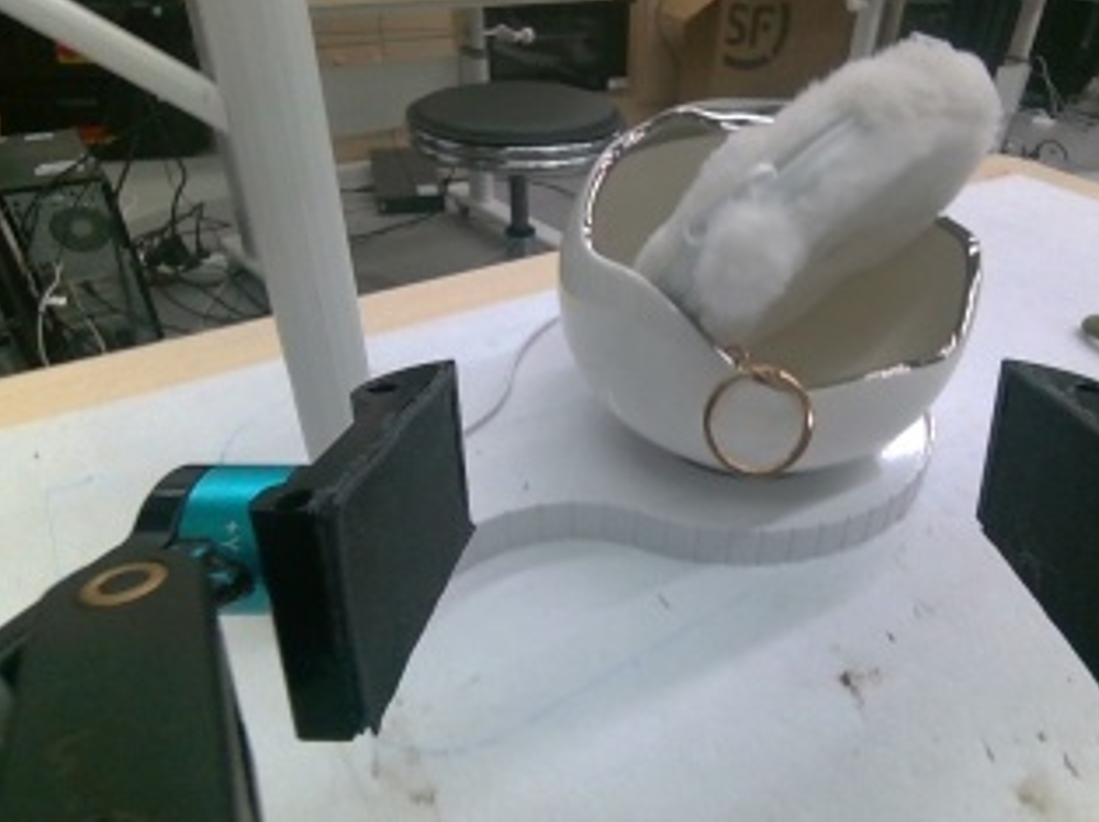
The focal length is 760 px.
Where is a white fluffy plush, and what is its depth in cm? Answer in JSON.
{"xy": [820, 187], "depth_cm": 18.3}
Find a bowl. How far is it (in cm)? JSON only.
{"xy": [796, 407], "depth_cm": 20.8}
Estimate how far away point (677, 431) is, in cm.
23.1
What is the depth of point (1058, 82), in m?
3.415
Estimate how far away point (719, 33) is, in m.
2.420
